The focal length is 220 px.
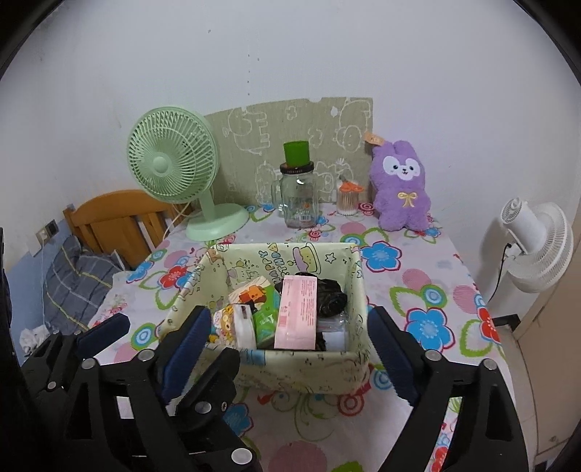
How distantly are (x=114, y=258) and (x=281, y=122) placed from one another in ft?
3.04

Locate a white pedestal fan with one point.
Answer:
(537, 247)

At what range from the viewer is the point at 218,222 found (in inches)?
20.90

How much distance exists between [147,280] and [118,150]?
21.73 inches

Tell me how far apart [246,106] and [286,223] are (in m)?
0.32

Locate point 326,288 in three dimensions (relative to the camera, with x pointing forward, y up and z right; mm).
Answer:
(255, -45, 44)

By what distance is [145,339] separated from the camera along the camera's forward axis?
0.933ft

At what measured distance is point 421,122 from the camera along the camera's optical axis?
0.42 meters

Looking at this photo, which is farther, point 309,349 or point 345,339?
point 345,339

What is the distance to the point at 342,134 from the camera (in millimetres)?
487

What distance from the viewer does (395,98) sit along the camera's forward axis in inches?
15.84

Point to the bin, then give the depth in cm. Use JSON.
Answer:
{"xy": [309, 370], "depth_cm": 15.8}

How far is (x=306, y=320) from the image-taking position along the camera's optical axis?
21.2 cm

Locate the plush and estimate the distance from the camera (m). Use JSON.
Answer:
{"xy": [399, 185], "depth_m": 0.417}

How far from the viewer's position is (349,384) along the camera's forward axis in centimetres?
17.3

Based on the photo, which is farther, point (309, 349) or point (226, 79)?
point (226, 79)

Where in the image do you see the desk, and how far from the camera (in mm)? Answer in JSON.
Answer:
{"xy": [418, 276], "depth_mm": 330}

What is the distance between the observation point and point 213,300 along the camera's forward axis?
0.28m

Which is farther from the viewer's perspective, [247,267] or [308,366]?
[247,267]

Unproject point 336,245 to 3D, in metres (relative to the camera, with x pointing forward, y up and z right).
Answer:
(0.267, 0.004, 0.057)

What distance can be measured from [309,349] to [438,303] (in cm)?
22.6
